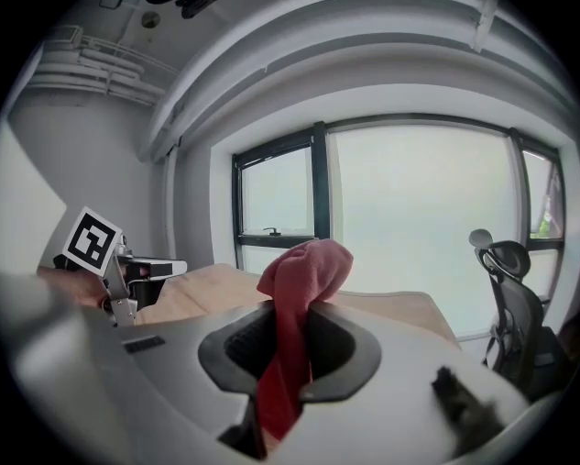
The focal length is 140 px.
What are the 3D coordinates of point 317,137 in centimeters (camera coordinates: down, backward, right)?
(-69.0, -87.1, 19.7)

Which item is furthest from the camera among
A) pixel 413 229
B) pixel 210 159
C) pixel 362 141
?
pixel 210 159

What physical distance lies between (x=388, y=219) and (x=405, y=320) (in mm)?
656

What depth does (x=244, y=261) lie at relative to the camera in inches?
56.65

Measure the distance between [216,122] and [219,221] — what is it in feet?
3.141

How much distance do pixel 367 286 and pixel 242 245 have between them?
1.209 metres

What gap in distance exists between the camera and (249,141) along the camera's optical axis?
42.88 inches

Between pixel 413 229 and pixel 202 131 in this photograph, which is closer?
pixel 413 229

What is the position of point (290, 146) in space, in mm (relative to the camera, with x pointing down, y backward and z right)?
(-703, -1019, 5)

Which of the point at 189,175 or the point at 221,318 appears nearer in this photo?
the point at 221,318

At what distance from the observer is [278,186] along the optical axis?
118.0cm

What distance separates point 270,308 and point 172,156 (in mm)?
1991

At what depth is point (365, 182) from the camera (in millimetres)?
849

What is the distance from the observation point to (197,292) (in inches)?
23.67

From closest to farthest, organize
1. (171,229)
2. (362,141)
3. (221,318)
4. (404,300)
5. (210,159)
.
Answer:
(221,318) → (404,300) → (362,141) → (210,159) → (171,229)

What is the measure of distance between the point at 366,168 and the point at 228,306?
1128 mm

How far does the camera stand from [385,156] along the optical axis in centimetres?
75.5

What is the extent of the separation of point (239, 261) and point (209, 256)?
31.9cm

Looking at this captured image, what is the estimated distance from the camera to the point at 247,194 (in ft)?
4.479

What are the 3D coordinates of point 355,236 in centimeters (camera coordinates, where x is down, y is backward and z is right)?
(2.7, -91.7, 45.7)

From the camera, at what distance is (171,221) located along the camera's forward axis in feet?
4.220

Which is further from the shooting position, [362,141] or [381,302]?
[362,141]

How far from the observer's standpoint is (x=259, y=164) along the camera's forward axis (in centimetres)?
123.6
